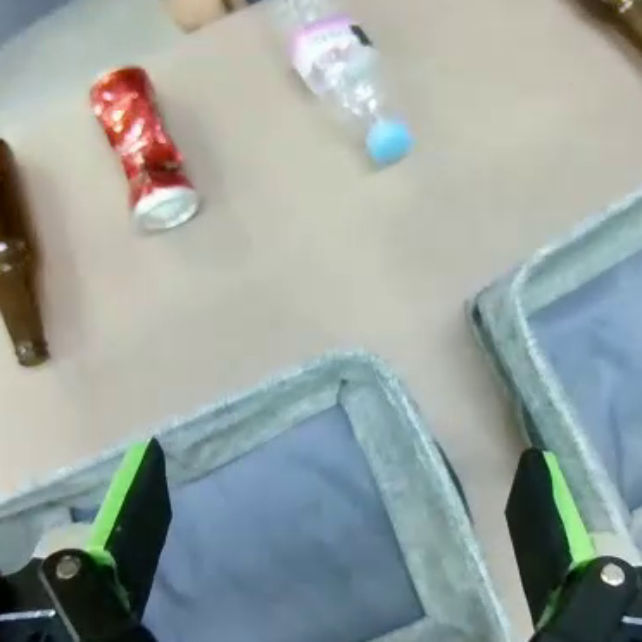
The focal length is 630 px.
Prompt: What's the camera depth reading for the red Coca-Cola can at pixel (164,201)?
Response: 0.436 m

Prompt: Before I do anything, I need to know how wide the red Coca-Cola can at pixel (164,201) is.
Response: 0.040 m

